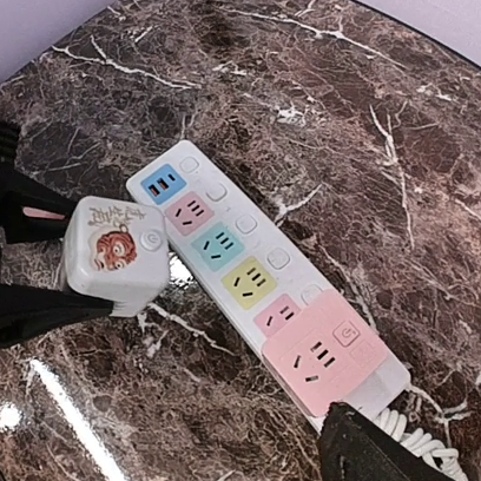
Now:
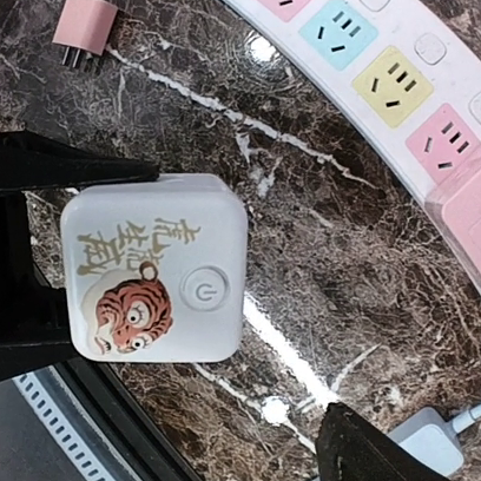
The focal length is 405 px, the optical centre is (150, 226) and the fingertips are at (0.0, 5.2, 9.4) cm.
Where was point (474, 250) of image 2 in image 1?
[284, 371]
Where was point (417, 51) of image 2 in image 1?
[269, 260]
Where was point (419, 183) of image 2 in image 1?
[259, 343]
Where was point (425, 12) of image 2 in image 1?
[279, 235]
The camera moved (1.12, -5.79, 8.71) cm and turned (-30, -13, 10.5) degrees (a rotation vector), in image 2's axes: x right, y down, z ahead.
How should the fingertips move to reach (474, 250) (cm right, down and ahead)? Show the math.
In image 1: (284, 371)
Lens distortion: too large to triangulate
Depth: about 11.8 cm
Right of the camera: about 12.2 cm
Down from the camera: about 0.9 cm
Offset = (right, down, depth) - fingertips = (12.2, 0.9, 11.8) - (0.0, 5.2, 9.4) = (12.2, -4.3, 2.4) cm
Between the fingers? no
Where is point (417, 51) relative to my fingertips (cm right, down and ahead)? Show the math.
In image 1: (269, 260)
Lens distortion: too large to triangulate
Depth: about 16.5 cm
Right of the camera: about 13.9 cm
Down from the camera: about -9.1 cm
Offset = (right, down, depth) - fingertips = (13.9, -9.1, 16.5) - (0.0, 5.2, 9.4) = (13.9, -14.3, 7.1) cm
Between the fingers? no
